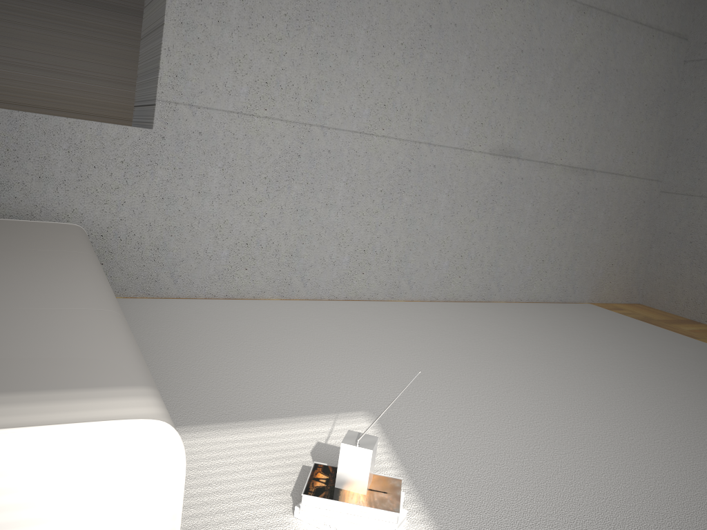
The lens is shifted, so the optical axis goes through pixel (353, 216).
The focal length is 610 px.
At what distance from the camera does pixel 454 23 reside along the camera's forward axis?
14.6 feet

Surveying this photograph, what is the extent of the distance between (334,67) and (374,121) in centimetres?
47

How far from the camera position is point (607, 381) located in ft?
10.8

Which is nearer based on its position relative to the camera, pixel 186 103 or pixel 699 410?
pixel 699 410

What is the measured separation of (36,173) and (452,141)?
110 inches

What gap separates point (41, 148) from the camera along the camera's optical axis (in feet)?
10.9

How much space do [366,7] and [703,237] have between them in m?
3.62

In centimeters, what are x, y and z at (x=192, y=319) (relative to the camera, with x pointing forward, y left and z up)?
(338, 89, -57)

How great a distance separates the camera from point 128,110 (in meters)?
7.32

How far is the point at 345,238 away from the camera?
428 centimetres

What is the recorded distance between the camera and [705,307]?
5310mm

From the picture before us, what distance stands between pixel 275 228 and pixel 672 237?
381cm

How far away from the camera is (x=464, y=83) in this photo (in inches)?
179

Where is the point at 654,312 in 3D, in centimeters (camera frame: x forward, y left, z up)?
(550, -271, -87)

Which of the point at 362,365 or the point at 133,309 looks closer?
the point at 362,365

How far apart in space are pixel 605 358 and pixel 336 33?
8.78ft

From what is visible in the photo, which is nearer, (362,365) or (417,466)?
(417,466)

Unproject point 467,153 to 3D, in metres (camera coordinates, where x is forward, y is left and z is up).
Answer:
(4.66, -0.87, 0.48)

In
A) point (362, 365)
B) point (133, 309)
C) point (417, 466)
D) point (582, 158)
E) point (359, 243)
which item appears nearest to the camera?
point (417, 466)

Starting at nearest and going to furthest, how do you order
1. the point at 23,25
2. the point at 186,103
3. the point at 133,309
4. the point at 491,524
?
the point at 491,524
the point at 133,309
the point at 186,103
the point at 23,25

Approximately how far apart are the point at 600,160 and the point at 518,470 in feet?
12.6

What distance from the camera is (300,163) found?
159 inches

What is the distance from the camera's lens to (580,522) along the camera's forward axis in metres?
1.86
